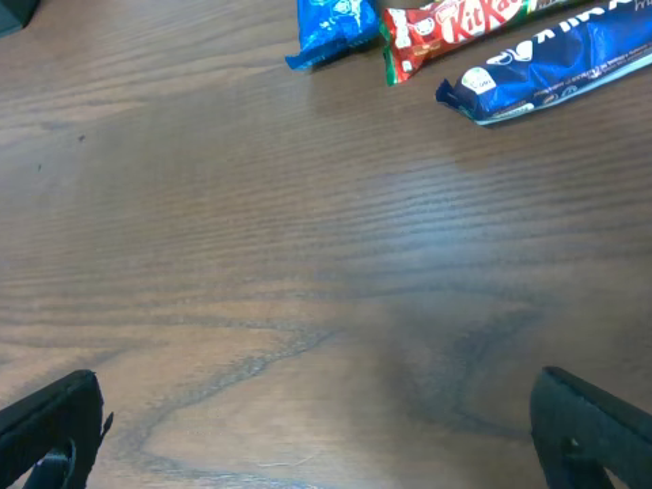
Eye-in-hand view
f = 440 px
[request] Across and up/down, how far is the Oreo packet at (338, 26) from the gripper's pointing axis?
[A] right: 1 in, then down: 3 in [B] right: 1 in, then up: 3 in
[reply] B
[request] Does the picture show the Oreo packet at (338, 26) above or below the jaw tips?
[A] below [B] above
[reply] B
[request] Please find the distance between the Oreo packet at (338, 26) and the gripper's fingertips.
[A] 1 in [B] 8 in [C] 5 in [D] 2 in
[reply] B
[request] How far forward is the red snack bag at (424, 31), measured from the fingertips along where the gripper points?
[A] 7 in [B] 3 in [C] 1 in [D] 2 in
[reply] A
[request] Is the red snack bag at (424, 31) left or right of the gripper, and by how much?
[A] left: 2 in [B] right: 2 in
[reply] B
